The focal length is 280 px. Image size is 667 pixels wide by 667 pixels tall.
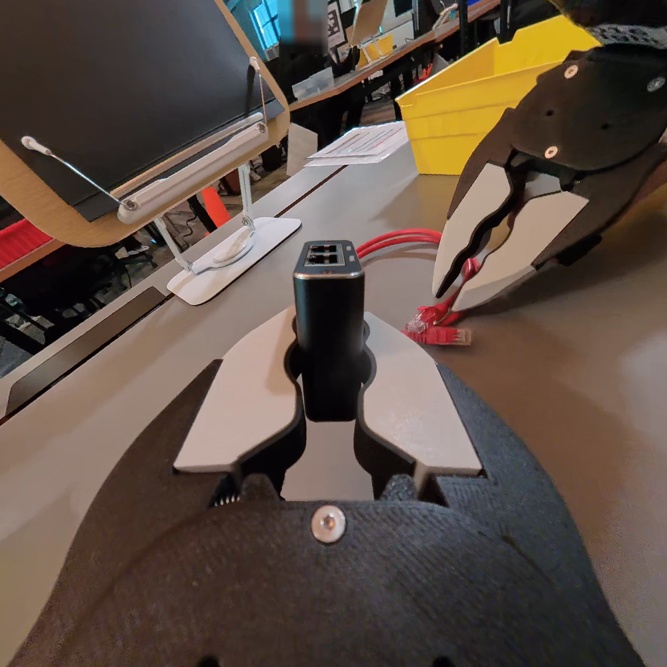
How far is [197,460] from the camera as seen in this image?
0.064 metres

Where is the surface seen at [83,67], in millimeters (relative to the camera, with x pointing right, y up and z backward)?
(-255, 271, -285)

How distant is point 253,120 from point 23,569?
492mm

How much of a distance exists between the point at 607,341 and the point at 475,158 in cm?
14.3

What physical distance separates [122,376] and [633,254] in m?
0.507

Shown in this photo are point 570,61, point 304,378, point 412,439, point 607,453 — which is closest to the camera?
point 412,439

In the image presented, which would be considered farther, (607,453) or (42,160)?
(42,160)

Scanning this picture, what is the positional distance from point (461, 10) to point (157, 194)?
1.196 meters

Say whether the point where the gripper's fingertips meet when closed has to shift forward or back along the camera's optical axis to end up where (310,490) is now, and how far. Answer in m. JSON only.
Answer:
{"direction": "forward", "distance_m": 0.027}

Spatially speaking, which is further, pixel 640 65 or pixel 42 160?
pixel 42 160

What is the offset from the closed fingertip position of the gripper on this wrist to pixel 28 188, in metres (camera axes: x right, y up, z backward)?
(-0.290, 0.130, -0.123)

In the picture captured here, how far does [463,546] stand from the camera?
4.7cm

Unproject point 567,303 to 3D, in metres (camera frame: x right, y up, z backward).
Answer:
(0.164, 0.021, -0.196)

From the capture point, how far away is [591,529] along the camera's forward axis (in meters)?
0.119

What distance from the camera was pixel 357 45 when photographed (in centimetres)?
217.2

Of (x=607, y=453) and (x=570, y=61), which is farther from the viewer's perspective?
(x=570, y=61)

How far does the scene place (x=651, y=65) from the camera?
13.4 centimetres

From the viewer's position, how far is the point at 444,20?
9.157 feet

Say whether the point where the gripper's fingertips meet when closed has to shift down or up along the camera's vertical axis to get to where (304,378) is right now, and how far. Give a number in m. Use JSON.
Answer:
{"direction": "down", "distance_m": 0.025}

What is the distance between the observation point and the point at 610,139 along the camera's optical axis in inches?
5.65

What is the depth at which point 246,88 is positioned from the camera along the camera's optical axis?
360mm

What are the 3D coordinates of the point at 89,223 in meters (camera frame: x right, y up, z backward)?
(-0.252, 0.114, -0.290)

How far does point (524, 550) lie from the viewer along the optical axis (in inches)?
1.96

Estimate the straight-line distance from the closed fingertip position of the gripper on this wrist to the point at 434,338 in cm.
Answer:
9.2

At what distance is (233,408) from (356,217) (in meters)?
0.392

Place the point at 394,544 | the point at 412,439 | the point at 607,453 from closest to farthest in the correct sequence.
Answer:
1. the point at 394,544
2. the point at 412,439
3. the point at 607,453

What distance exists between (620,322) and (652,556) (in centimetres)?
12.6
